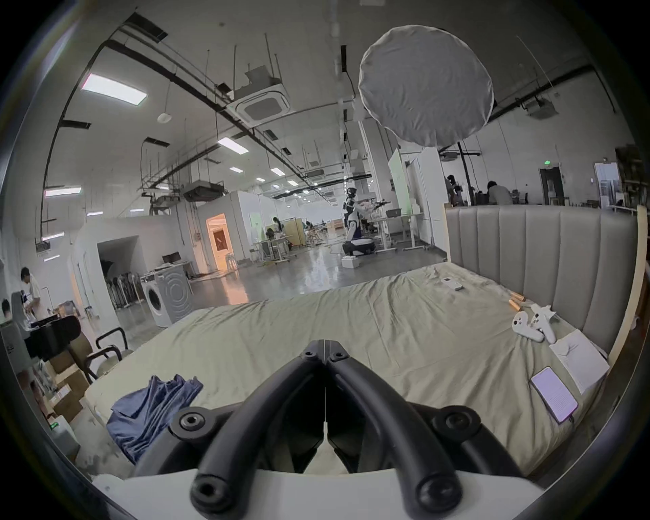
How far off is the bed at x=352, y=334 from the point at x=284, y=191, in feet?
26.8 feet
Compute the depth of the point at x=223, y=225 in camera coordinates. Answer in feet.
23.3 feet
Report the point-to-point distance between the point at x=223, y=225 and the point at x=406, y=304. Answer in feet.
26.1 feet
